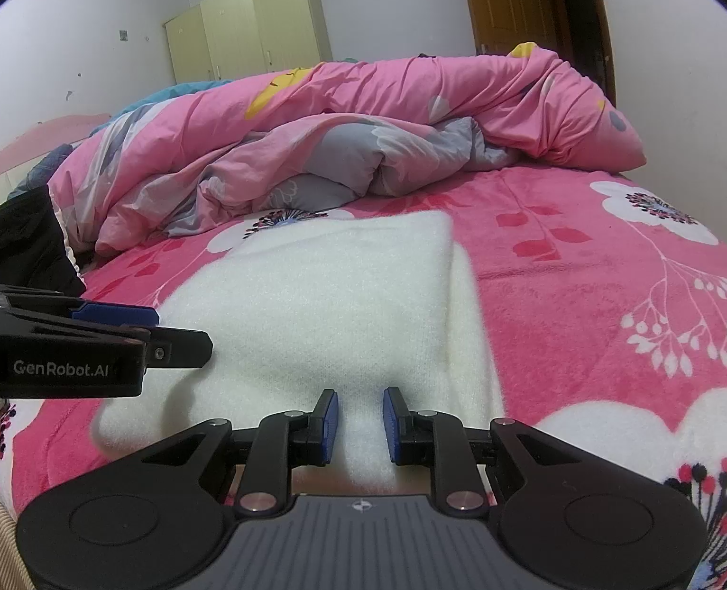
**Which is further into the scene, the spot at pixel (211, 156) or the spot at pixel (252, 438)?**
spot at pixel (211, 156)

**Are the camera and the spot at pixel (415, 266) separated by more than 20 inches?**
No

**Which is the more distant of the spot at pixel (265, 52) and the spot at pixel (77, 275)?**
spot at pixel (265, 52)

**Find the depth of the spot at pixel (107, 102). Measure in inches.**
52.0

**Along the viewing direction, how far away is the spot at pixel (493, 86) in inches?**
21.9

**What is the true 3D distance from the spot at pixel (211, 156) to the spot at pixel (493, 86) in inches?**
21.1

